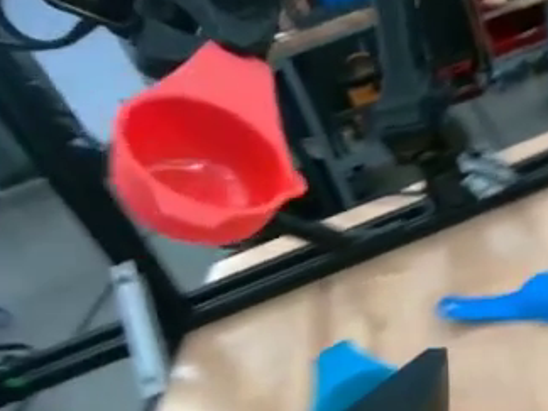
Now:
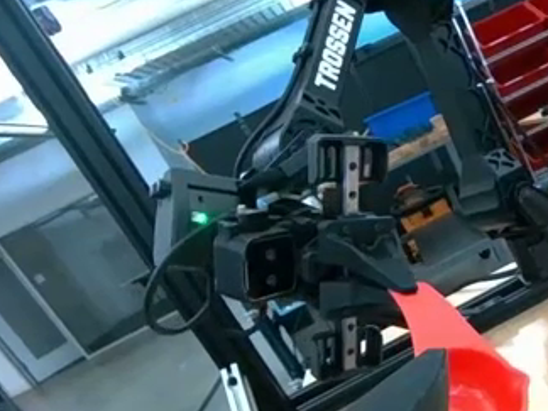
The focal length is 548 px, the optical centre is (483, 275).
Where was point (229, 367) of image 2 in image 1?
[123, 264]
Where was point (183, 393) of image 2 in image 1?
hidden
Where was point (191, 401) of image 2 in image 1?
hidden
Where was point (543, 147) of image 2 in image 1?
[507, 31]
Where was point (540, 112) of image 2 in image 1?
out of view
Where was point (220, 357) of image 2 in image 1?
[113, 254]
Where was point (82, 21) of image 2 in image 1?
out of view
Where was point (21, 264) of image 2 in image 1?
out of view
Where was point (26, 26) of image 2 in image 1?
out of view
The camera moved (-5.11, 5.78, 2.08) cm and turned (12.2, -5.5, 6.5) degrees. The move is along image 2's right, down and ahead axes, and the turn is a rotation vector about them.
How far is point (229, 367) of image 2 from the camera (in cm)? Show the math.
Same point in image 1: (123, 264)
Lens distortion: small
Corrected for the turn = (123, 264) rotated by (-12.2, 5.5, -6.5) degrees = (194, 416)
Parallax in y = 416 - 367 = 49 px
Pixels from centre = 416 - 275 = 141 px
Depth = (focal length * move down - pixels from centre * move ahead) / parallax = (548 * 5.78 - 141 * 2.08) / 49 = (3167.44 - 293.28) / 49 = 2874.16 / 49 = 58.7 cm
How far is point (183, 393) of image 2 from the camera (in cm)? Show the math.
Same point in image 1: hidden, so can't triangulate
Depth by eye: about 357.7 cm
